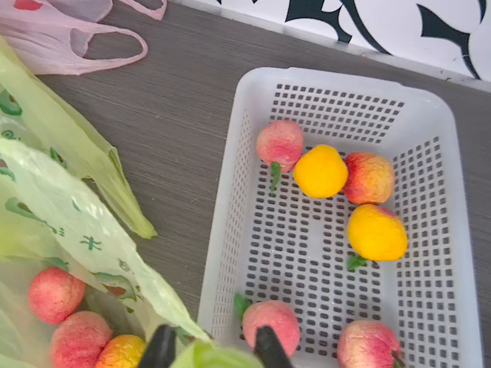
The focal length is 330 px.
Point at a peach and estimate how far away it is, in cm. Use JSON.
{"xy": [368, 187], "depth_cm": 40.9}
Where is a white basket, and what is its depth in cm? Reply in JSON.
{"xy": [276, 240], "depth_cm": 45.1}
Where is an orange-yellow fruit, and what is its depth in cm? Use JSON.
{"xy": [118, 362], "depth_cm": 31.4}
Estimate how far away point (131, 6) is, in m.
0.596
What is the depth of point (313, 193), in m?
0.425
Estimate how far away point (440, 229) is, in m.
0.366
